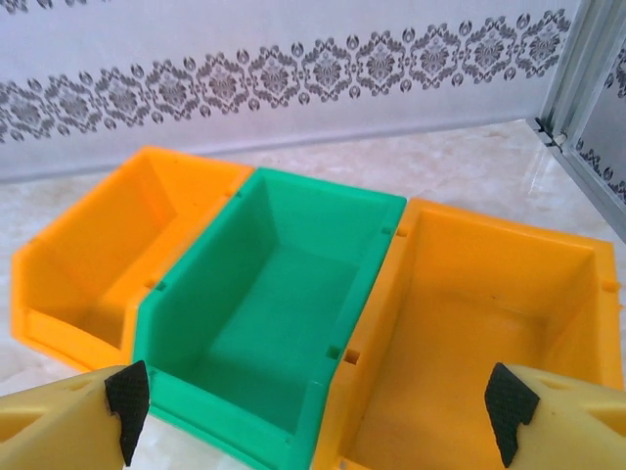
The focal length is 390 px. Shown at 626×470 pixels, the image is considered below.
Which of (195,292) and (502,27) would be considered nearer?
(195,292)

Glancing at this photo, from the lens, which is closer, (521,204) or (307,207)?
(307,207)

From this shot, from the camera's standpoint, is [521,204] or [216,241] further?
[521,204]

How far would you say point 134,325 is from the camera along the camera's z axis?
0.736 feet

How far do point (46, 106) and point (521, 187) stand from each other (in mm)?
530

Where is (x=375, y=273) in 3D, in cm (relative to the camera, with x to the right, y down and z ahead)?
(3.6, 2.0, 22.4)

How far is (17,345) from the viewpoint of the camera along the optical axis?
1.022 ft

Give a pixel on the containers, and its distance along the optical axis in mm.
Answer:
(274, 225), 330 mm

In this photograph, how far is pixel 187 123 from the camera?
1.529ft

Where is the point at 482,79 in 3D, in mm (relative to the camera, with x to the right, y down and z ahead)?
(196, -184, 441)

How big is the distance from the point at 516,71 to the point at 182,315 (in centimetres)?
44.1

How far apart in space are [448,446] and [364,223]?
0.152 metres

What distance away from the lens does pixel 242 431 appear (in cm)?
20.7

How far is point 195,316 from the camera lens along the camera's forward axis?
0.849 feet

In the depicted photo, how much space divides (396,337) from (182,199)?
0.232m

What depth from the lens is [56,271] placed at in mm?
290

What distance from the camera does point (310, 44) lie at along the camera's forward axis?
0.407m

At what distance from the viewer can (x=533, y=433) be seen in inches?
3.02
